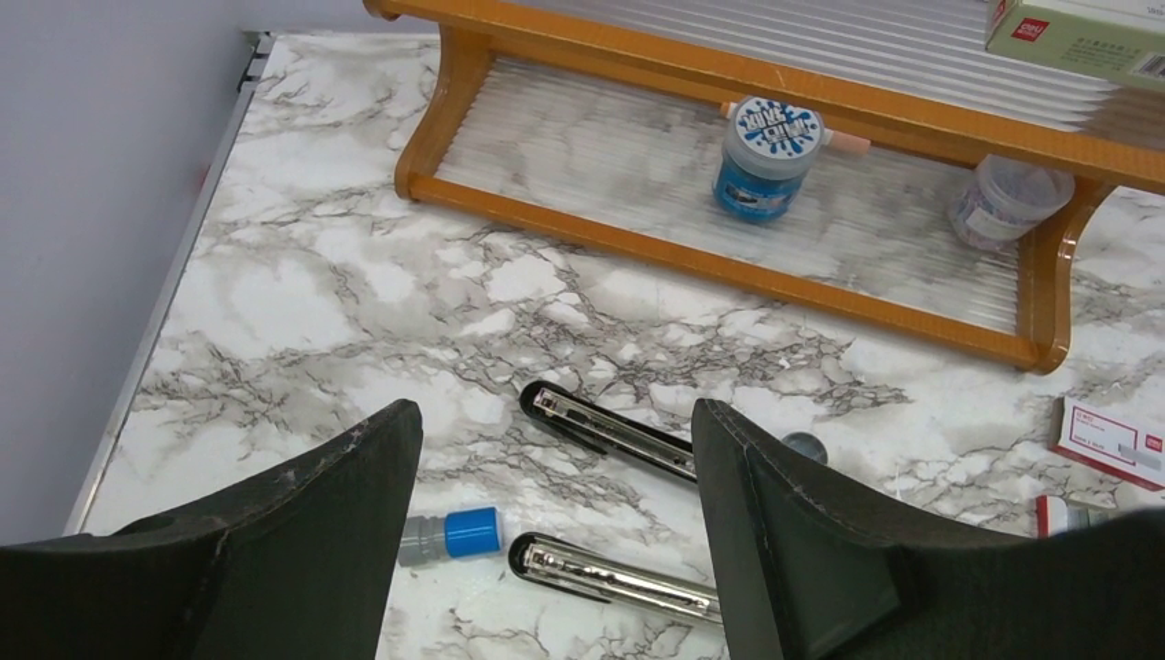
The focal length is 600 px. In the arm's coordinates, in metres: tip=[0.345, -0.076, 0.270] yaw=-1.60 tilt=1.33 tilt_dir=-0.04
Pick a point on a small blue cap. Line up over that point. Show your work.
Small blue cap: at (471, 525)
Spot straight below the gripper: (567, 542)
Gap right in the picture ≈ -0.057 m
Gap up in the picture ≈ 0.006 m
Picture right, in the arm's axes = (cos(yaw), sin(yaw)) = (cos(-1.60), sin(-1.60)) = (-0.029, -1.000)
Picture up, in the arm's axes = (-sin(yaw), cos(yaw)) = (1.000, -0.029)
Move = gap right × picture right + gap up × picture up = -0.057 × (-0.029, -1.000) + 0.006 × (1.000, -0.029) = (0.008, 0.057) m
Target = tip + move = (0.345, -0.076) + (0.008, 0.057) = (0.353, -0.019) m
Length of the move = √(0.008² + 0.057²) = 0.058 m
Lined up to begin with (within 0.02 m)? 0.058 ≥ 0.02, so no
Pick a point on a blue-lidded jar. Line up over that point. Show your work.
Blue-lidded jar: at (774, 134)
Spot straight below the gripper: (567, 542)
Gap right in the picture ≈ 0.142 m
Gap up in the picture ≈ 0.255 m
Picture right, in the arm's axes = (cos(yaw), sin(yaw)) = (cos(-1.60), sin(-1.60)) = (-0.029, -1.000)
Picture up, in the arm's axes = (-sin(yaw), cos(yaw)) = (1.000, -0.029)
Move = gap right × picture right + gap up × picture up = 0.142 × (-0.029, -1.000) + 0.255 × (1.000, -0.029) = (0.251, -0.149) m
Target = tip + move = (0.345, -0.076) + (0.251, -0.149) = (0.596, -0.225) m
Length of the move = √(0.251² + (-0.149)²) = 0.292 m
Lined up to begin with (within 0.02 m)? 0.292 ≥ 0.02, so no
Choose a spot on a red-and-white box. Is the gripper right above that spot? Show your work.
Red-and-white box: at (1106, 440)
Spot straight below the gripper: (567, 542)
Gap right in the picture ≈ 0.362 m
Gap up in the picture ≈ 0.060 m
Picture right, in the arm's axes = (cos(yaw), sin(yaw)) = (cos(-1.60), sin(-1.60)) = (-0.029, -1.000)
Picture up, in the arm's axes = (-sin(yaw), cos(yaw)) = (1.000, -0.029)
Move = gap right × picture right + gap up × picture up = 0.362 × (-0.029, -1.000) + 0.060 × (1.000, -0.029) = (0.050, -0.364) m
Target = tip + move = (0.345, -0.076) + (0.050, -0.364) = (0.395, -0.440) m
Length of the move = √(0.050² + (-0.364)²) = 0.367 m
Lined up (within 0.02 m)? 0.367 ≥ 0.02, so no
